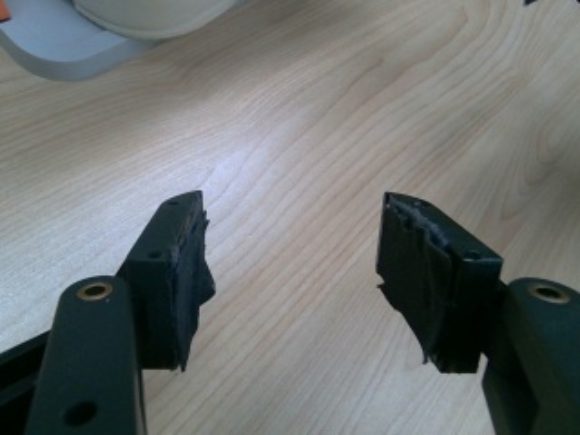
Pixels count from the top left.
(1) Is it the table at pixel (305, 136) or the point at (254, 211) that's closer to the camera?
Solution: Going with the point at (254, 211).
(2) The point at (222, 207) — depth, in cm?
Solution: About 17.8 cm from the camera.
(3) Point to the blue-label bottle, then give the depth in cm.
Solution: I don't see a blue-label bottle.
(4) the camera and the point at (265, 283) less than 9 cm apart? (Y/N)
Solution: N
